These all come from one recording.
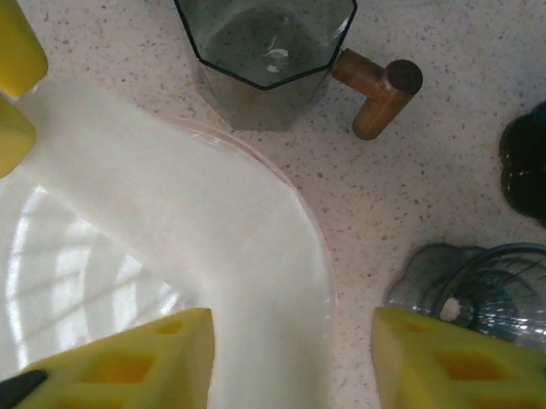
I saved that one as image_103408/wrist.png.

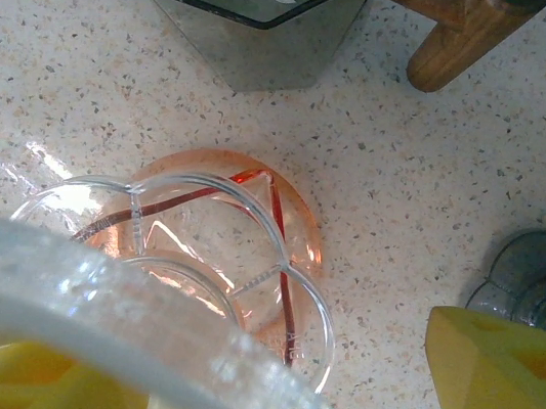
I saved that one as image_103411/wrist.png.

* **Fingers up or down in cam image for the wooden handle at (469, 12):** Up
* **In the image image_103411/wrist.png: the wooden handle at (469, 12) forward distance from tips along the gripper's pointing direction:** 5.3 cm
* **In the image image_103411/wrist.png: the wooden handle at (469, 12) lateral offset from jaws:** 5.0 cm to the right
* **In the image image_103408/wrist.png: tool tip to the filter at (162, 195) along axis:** 2.9 cm
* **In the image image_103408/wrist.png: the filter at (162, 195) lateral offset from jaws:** 3.6 cm to the left
